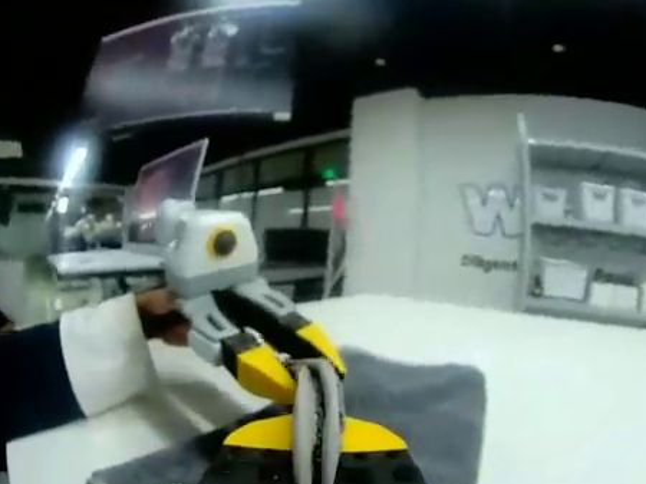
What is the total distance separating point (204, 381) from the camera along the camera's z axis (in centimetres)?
31.6

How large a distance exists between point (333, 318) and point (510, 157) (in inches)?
99.87

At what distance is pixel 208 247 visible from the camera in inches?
9.02

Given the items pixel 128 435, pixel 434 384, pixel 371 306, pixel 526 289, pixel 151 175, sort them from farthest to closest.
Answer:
pixel 526 289, pixel 371 306, pixel 151 175, pixel 434 384, pixel 128 435

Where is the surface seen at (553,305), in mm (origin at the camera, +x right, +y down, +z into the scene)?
(1617, 380, 1659)

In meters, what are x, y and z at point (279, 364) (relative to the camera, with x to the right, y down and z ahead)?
(-0.027, 0.077, 0.182)

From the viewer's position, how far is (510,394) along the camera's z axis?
0.30m

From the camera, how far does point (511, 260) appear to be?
230.1 centimetres

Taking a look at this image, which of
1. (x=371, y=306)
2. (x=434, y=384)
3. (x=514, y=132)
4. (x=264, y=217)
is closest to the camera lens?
(x=434, y=384)

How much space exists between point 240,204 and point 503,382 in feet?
16.24

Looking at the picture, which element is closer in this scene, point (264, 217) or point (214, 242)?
point (214, 242)

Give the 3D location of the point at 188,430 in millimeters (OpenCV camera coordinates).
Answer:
(-116, 161, 210)

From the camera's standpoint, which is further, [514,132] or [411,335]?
[514,132]

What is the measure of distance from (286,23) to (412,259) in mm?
2327

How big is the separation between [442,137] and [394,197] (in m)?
0.81

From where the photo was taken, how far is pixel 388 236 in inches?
108.65

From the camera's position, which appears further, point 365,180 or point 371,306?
point 365,180

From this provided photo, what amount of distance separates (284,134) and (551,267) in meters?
3.86

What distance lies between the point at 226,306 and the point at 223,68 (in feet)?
1.88

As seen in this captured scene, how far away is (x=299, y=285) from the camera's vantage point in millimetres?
2820

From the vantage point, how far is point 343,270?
2.98 m

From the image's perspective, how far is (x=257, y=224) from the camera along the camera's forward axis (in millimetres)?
4669

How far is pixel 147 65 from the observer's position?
1.909 ft
